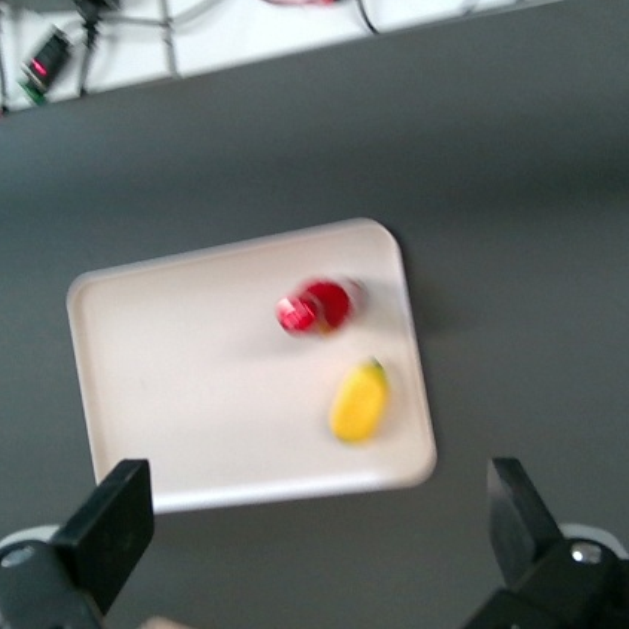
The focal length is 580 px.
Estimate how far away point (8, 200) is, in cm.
65.3
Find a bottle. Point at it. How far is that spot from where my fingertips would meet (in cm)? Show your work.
Where the fingertips would meet: pixel (314, 469), depth ~ 15.5 cm
Bottle: pixel (321, 305), depth ~ 50.5 cm
Forward = object depth - fingertip depth = 50.5 - 15.5 = 35.0 cm
Right of the fingertips ~ -1.5 cm
Down from the fingertips ~ -2.5 cm
Distance = sqrt(forward**2 + right**2 + down**2) = sqrt(35.0**2 + (-1.5)**2 + (-2.5)**2) = 35.1 cm
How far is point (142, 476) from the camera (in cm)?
13.7
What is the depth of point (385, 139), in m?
0.583
